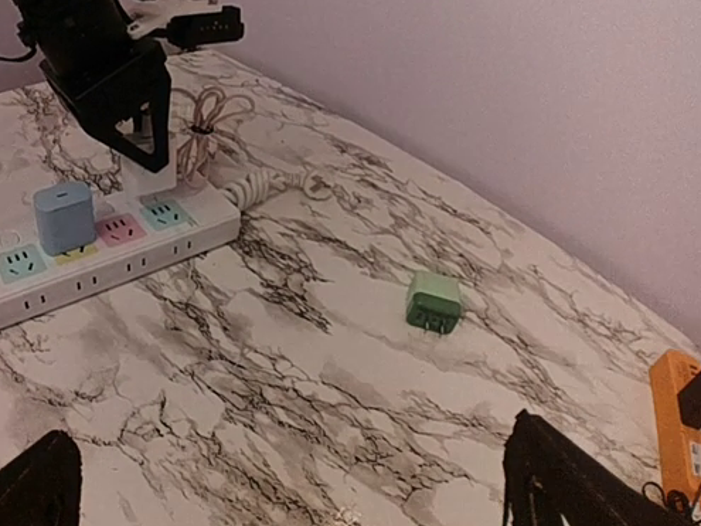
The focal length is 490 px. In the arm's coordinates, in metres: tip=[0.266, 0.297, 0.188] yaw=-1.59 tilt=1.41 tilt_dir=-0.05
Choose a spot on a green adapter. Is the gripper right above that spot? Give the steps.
Green adapter: at (434, 301)
Spot straight below the gripper: below the image
Error right in the image ~ 0.146 m
Error up in the image ~ 0.217 m
Image right, in the arm's axes = (cos(yaw), sin(yaw)) = (cos(-1.59), sin(-1.59)) = (-0.019, -1.000)
Image up, in the arm's axes = (-sin(yaw), cos(yaw)) = (1.000, -0.019)
Move = error right * image right + error up * image up = 0.146 * (-0.019, -1.000) + 0.217 * (1.000, -0.019) = (0.214, -0.150) m
New position = tip + move = (0.266, 0.297) + (0.214, -0.150) = (0.480, 0.147) m
Distance to move = sqrt(0.214**2 + (-0.150)**2) = 0.261 m
Lined up (within 0.02 m)? 0.261 >= 0.02, so no
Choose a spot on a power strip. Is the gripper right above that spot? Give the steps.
Power strip: at (82, 282)
Spot straight below the gripper: below the image
Error right in the image ~ -0.122 m
Error up in the image ~ 0.200 m
Image right, in the arm's axes = (cos(yaw), sin(yaw)) = (cos(-1.59), sin(-1.59)) = (-0.019, -1.000)
Image up, in the arm's axes = (-sin(yaw), cos(yaw)) = (1.000, -0.019)
Move = error right * image right + error up * image up = -0.122 * (-0.019, -1.000) + 0.200 * (1.000, -0.019) = (0.202, 0.118) m
New position = tip + move = (0.266, 0.297) + (0.202, 0.118) = (0.468, 0.415) m
Distance to move = sqrt(0.202**2 + 0.118**2) = 0.234 m
Lined up (within 0.02 m)? 0.234 >= 0.02, so no
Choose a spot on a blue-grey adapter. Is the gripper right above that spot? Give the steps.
Blue-grey adapter: at (63, 219)
Spot straight below the gripper: below the image
Error right in the image ~ -0.138 m
Error up in the image ~ 0.216 m
Image right, in the arm's axes = (cos(yaw), sin(yaw)) = (cos(-1.59), sin(-1.59)) = (-0.019, -1.000)
Image up, in the arm's axes = (-sin(yaw), cos(yaw)) = (1.000, -0.019)
Move = error right * image right + error up * image up = -0.138 * (-0.019, -1.000) + 0.216 * (1.000, -0.019) = (0.219, 0.134) m
New position = tip + move = (0.266, 0.297) + (0.219, 0.134) = (0.485, 0.431) m
Distance to move = sqrt(0.219**2 + 0.134**2) = 0.257 m
Lined up (within 0.02 m)? 0.257 >= 0.02, so no
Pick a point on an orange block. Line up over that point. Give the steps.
Orange block: at (680, 431)
Spot straight below the gripper: below the image
Error right in the image ~ 0.354 m
Error up in the image ~ 0.078 m
Image right, in the arm's axes = (cos(yaw), sin(yaw)) = (cos(-1.59), sin(-1.59)) = (-0.019, -1.000)
Image up, in the arm's axes = (-sin(yaw), cos(yaw)) = (1.000, -0.019)
Move = error right * image right + error up * image up = 0.354 * (-0.019, -1.000) + 0.078 * (1.000, -0.019) = (0.071, -0.355) m
New position = tip + move = (0.266, 0.297) + (0.071, -0.355) = (0.337, -0.058) m
Distance to move = sqrt(0.071**2 + (-0.355)**2) = 0.362 m
Already lined up (within 0.02 m)? 0.362 >= 0.02, so no
